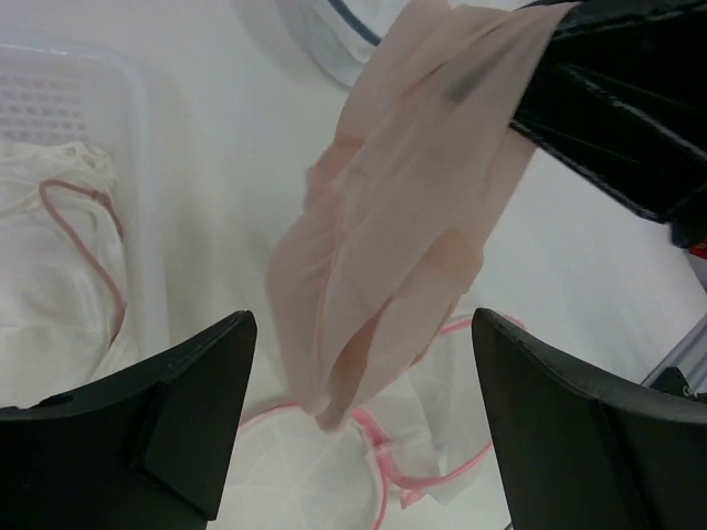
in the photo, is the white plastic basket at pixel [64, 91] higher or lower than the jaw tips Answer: In the photo, the white plastic basket at pixel [64, 91] appears higher than the jaw tips.
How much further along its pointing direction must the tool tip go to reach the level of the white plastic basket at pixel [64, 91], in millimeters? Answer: Roughly 227 millimeters ahead of the tips.
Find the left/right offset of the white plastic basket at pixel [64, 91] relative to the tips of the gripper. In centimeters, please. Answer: Probably 22.8 centimeters left.
